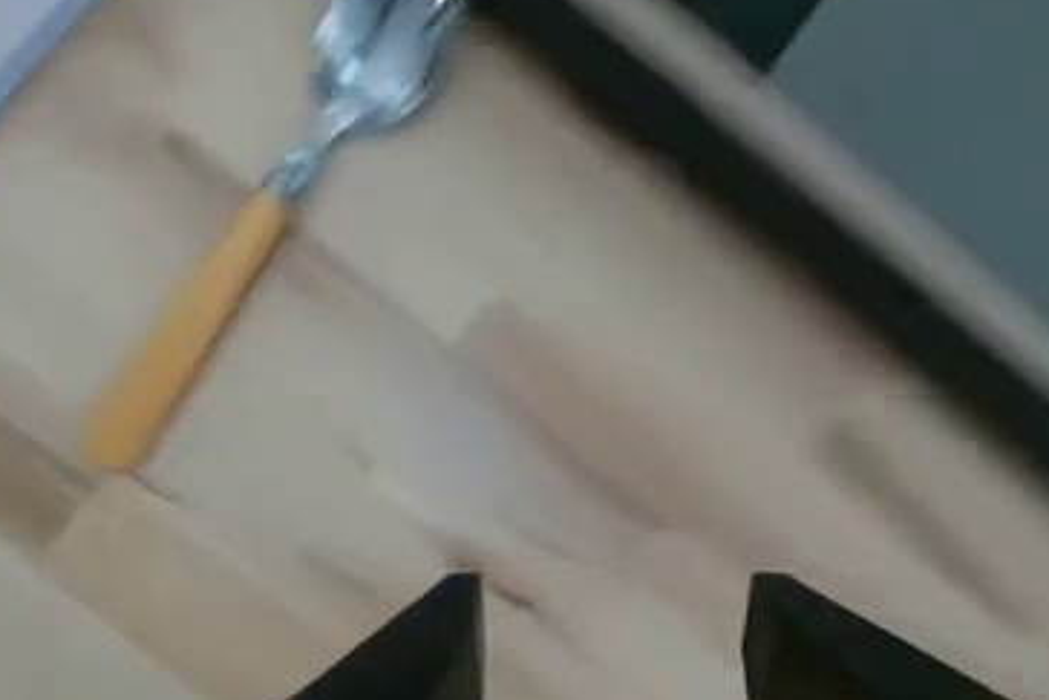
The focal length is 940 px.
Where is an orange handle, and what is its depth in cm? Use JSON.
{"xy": [128, 419], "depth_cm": 28.2}
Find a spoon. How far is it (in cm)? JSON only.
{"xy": [378, 38], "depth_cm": 29.4}
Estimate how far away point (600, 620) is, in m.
0.30
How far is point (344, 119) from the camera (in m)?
0.30
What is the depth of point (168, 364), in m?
0.28
